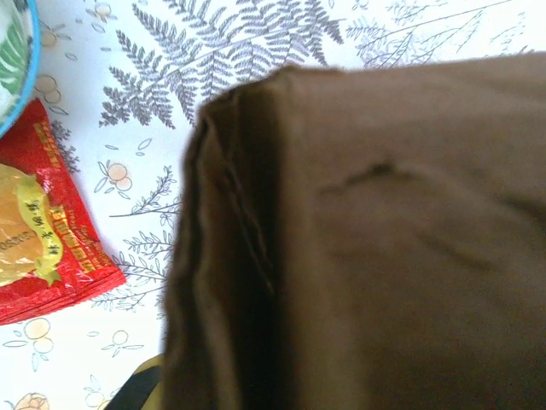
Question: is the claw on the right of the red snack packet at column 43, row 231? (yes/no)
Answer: yes

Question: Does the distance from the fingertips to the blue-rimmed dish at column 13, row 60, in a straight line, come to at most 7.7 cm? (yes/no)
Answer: no

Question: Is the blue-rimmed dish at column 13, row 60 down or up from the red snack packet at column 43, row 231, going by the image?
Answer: up

